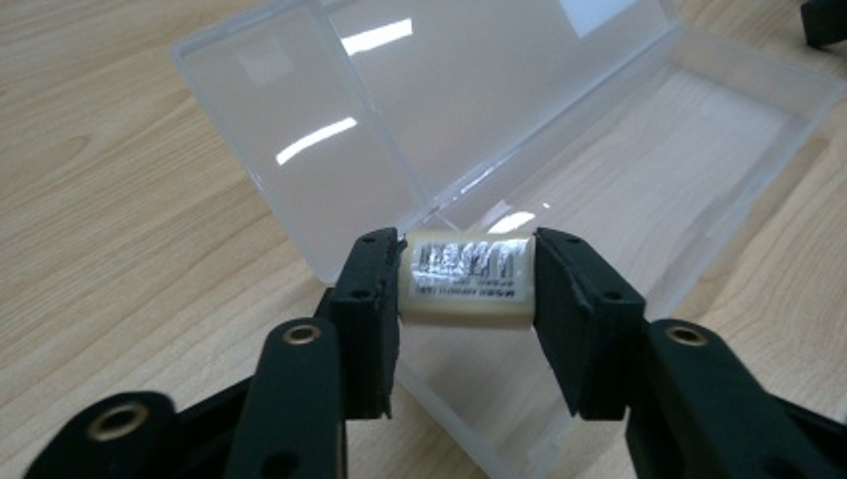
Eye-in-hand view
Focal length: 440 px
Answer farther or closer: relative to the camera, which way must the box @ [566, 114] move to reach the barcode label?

Closer.

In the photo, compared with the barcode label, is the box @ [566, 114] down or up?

Up.

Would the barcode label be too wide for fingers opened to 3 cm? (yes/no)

No.

